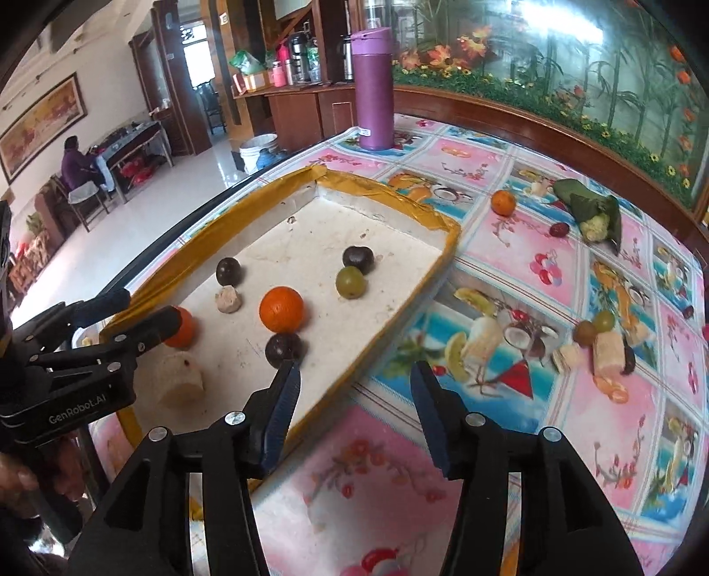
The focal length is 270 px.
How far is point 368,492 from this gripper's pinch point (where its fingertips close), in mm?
81

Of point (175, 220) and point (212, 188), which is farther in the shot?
point (212, 188)

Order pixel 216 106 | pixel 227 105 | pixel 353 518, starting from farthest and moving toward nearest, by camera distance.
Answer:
pixel 216 106
pixel 227 105
pixel 353 518

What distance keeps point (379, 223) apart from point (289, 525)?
0.273m

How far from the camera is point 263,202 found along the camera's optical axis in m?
0.263

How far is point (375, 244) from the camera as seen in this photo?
0.257m

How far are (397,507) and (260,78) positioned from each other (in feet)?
6.868

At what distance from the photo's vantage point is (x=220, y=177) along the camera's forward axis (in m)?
2.243

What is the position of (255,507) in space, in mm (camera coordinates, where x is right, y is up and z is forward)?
(-61, -133, 125)

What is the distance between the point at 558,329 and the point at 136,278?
18.38 inches

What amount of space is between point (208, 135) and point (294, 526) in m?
4.422

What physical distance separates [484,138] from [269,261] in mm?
443

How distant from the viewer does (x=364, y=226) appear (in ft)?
0.898

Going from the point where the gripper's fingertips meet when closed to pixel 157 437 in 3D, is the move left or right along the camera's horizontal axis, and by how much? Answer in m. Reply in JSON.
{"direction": "left", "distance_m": 0.061}

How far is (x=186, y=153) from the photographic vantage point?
2913mm

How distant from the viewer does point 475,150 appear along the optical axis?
15.31 inches

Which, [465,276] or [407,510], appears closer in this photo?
[407,510]

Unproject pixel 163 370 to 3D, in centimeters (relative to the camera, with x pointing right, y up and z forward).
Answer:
(-13.3, -5.2, 15.3)

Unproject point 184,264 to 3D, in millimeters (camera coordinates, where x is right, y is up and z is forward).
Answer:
(-159, 29, 221)

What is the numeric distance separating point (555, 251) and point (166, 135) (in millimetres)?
4346

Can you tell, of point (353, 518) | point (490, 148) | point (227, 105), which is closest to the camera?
point (353, 518)

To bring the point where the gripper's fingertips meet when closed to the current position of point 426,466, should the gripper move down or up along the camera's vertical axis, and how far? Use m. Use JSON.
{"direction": "down", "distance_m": 0.068}

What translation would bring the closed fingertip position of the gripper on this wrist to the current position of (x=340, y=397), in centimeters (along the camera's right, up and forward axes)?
(-0.9, -2.9, 3.9)

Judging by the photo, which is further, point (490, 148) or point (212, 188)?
point (212, 188)

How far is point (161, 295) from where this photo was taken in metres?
0.210

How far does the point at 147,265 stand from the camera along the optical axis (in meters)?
0.282

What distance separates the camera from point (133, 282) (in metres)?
0.264
